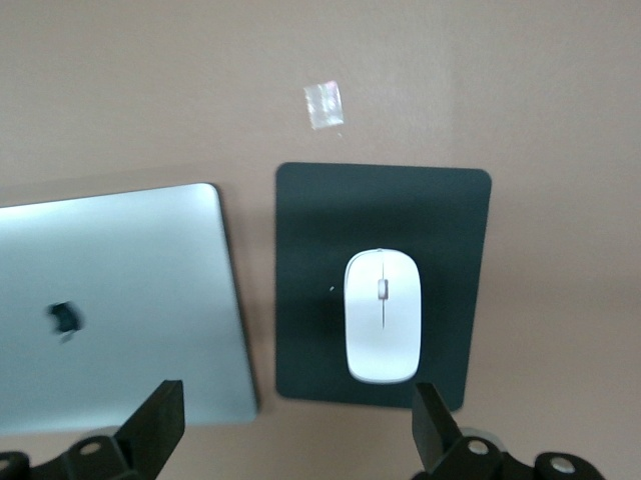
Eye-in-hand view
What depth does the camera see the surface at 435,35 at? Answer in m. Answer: 0.268m
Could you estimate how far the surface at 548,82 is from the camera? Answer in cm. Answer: 26.8cm
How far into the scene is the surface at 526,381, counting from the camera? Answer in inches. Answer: 12.5in
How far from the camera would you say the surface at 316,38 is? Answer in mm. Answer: 275mm
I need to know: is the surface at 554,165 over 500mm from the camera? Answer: No
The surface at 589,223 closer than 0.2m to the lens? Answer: No
